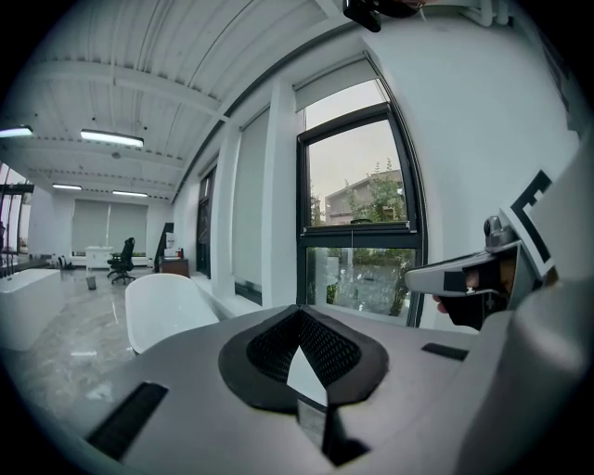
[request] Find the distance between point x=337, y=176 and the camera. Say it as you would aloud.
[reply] ninety-one centimetres
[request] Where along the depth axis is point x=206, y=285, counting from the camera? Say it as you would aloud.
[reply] one hundred seventy-nine centimetres
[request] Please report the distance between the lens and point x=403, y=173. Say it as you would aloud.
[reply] sixty-two centimetres
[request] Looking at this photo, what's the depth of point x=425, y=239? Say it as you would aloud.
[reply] fifty-three centimetres
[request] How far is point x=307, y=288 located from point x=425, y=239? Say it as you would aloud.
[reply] eighty-four centimetres
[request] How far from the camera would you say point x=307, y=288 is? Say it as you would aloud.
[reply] one hundred six centimetres
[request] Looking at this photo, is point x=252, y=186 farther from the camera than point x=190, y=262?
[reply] no
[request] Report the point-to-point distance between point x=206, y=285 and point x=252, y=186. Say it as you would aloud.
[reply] one hundred sixty centimetres
